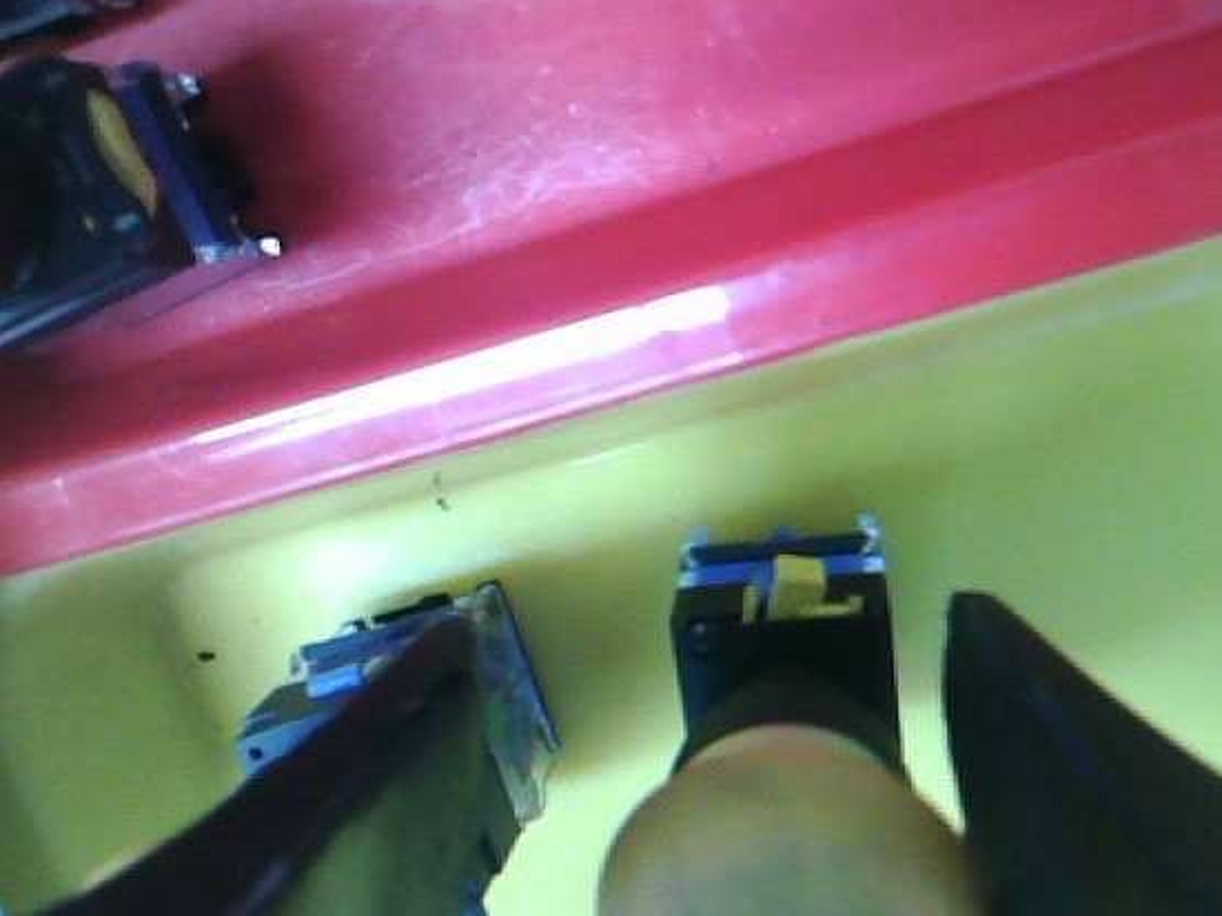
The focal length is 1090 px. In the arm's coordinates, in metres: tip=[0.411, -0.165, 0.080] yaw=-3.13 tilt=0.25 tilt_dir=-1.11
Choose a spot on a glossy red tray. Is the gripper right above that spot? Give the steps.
Glossy red tray: at (704, 131)
Where the gripper would land: (728, 693)
Error right in the picture ≈ -0.007 m
Error up in the picture ≈ 0.064 m
Picture right, in the arm's axes = (cos(yaw), sin(yaw)) = (cos(-3.13), sin(-3.13)) = (-1.000, -0.012)
Picture up, in the arm's axes = (-sin(yaw), cos(yaw)) = (0.012, -1.000)
Move = error right * picture right + error up * picture up = -0.007 * (-1.000, -0.012) + 0.064 * (0.012, -1.000) = (0.008, -0.064) m
Target = tip + move = (0.411, -0.165) + (0.008, -0.064) = (0.419, -0.229) m
Length of the move = sqrt(0.008^2 + (-0.064)^2) = 0.064 m
Lined up (within 0.02 m)? 0.064 >= 0.02, so no
